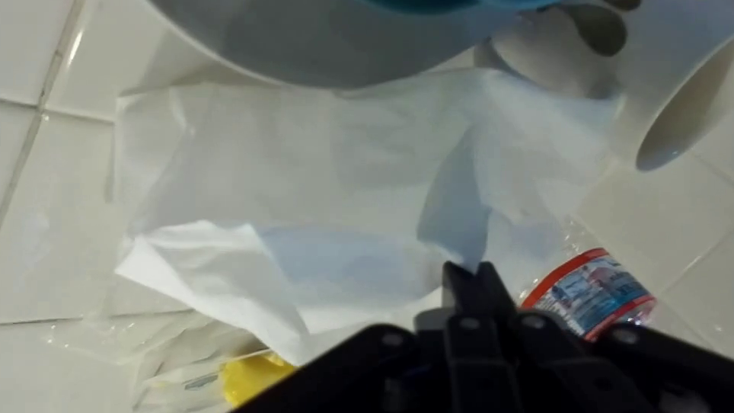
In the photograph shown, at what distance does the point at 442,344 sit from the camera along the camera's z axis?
125 millimetres

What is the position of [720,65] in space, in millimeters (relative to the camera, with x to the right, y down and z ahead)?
(152, -60, 242)

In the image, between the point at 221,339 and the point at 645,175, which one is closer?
the point at 221,339

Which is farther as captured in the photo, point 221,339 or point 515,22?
point 221,339

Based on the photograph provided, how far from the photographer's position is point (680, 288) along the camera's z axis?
0.48 meters

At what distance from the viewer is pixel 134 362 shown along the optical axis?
0.33 meters

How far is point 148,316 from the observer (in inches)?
11.98

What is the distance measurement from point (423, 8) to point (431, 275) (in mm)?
84

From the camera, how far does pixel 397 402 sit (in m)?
0.12

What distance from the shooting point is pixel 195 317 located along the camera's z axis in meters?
0.33

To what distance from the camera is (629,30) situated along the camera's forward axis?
23.2 centimetres

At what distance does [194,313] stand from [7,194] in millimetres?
144

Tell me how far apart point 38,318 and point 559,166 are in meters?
0.24

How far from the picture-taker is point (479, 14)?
23.9 cm

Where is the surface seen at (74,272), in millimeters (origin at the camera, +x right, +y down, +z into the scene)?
(-132, 30, 251)

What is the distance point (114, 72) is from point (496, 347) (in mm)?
162

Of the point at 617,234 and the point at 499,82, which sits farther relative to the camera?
the point at 617,234

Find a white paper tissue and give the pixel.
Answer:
(305, 158)
